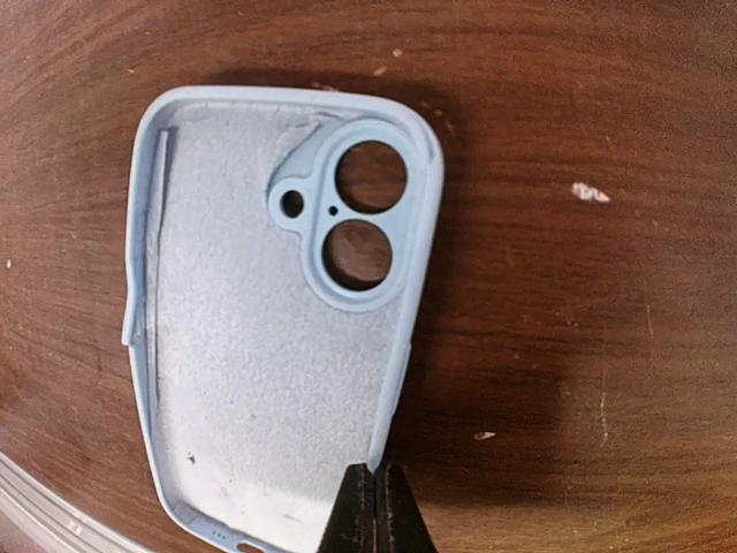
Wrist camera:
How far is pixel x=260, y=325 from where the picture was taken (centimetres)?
9.6 cm
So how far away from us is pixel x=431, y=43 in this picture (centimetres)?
7.5 cm
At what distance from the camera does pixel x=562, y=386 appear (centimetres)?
8.5 cm
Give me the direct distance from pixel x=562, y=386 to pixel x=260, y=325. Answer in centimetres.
7.7 cm
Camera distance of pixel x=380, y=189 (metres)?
0.084 m
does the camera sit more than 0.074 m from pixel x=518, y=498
yep
